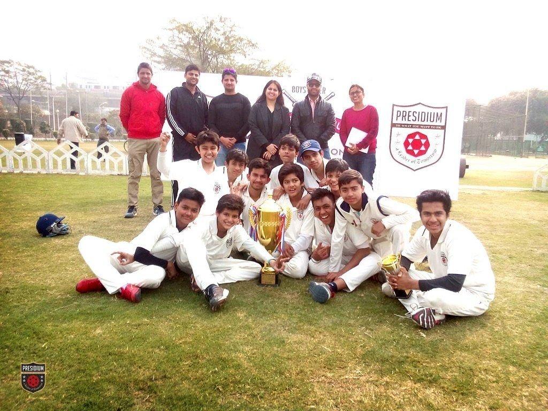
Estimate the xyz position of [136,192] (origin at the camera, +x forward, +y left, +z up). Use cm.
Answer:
(573, 209, 19)

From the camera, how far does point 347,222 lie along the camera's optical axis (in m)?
3.46

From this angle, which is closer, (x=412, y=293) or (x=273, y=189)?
(x=412, y=293)

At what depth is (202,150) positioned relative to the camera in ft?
14.0

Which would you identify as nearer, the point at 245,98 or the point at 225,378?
the point at 225,378

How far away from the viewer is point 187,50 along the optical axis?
2814 cm

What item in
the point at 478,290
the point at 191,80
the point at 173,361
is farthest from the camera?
the point at 191,80

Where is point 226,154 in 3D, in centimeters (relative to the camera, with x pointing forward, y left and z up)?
(540, 69, 73)

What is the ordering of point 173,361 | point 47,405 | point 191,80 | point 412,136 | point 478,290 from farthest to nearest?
point 412,136, point 191,80, point 478,290, point 173,361, point 47,405

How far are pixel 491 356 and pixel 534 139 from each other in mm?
47416

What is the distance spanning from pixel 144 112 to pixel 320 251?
3.66 meters

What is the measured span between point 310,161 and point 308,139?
1.15 m

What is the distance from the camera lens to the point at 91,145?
98.3 feet

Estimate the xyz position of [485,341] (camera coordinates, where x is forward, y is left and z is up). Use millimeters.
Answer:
(2363, -1321, -852)

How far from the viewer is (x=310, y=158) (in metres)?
4.16

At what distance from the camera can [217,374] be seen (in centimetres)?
194

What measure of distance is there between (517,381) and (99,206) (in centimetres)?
609

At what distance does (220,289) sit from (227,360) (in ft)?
2.47

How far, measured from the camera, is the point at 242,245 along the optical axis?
135 inches

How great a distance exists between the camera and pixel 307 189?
4.14 meters

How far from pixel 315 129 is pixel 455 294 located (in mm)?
3172

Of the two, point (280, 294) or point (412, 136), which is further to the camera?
point (412, 136)

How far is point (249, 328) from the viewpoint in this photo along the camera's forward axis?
2.47 m
